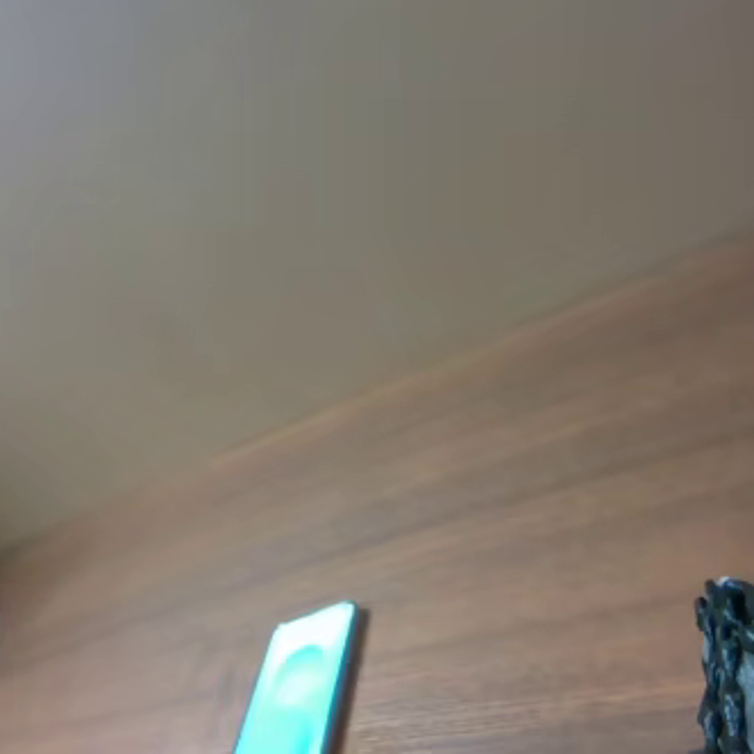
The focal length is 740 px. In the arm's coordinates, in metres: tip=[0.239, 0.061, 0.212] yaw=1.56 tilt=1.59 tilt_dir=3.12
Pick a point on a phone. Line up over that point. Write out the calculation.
Phone: at (291, 721)
Going straight down, the gripper lands: below the image
Gap right in the image: about -0.184 m
Gap up in the image: about 0.217 m
Image right, in the arm's axes = (cos(yaw), sin(yaw)) = (cos(1.56), sin(1.56)) = (0.011, 1.000)
Image up, in the arm's axes = (-sin(yaw), cos(yaw)) = (-1.000, 0.011)
Move = gap right * image right + gap up * image up = -0.184 * (0.011, 1.000) + 0.217 * (-1.000, 0.011) = (-0.219, -0.182) m
Target = tip + move = (0.239, 0.061) + (-0.219, -0.182) = (0.020, -0.121) m
Distance to move = sqrt((-0.219)^2 + (-0.182)^2) = 0.285 m
Lined up before the move (within 0.02 m)? 0.285 >= 0.02, so no
